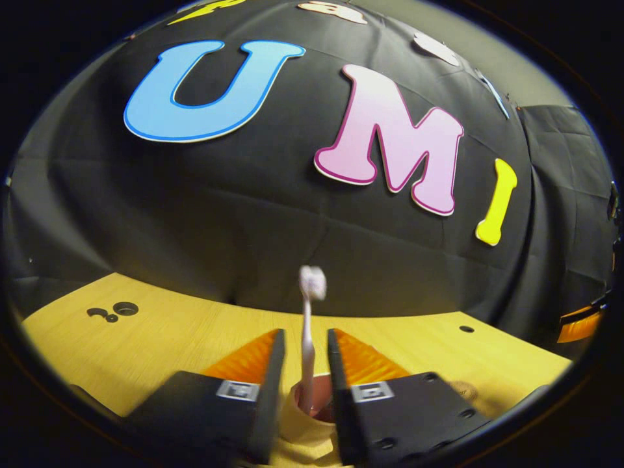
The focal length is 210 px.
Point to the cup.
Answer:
(319,398)

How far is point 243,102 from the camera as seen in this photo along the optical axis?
0.26 m

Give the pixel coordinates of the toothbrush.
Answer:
[308, 357]

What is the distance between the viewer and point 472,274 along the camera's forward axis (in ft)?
1.61

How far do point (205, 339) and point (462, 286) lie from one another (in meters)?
0.67

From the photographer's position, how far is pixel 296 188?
0.33 metres

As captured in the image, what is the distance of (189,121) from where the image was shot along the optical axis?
0.811 feet

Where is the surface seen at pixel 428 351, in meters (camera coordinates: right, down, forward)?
(0.247, 0.278, 0.320)

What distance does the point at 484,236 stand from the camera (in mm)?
454

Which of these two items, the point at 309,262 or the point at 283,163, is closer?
the point at 283,163

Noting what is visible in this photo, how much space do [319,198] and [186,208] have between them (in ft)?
0.73

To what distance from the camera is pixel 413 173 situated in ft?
1.18

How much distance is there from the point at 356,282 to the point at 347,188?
21.1 centimetres

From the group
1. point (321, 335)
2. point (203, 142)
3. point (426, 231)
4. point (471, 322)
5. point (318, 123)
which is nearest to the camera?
point (203, 142)

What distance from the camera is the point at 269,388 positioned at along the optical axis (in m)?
0.06

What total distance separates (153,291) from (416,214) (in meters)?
0.57

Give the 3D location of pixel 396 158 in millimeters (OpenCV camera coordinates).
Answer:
(157, -160, 343)

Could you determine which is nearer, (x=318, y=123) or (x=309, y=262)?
(x=318, y=123)

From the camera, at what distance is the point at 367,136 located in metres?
0.32
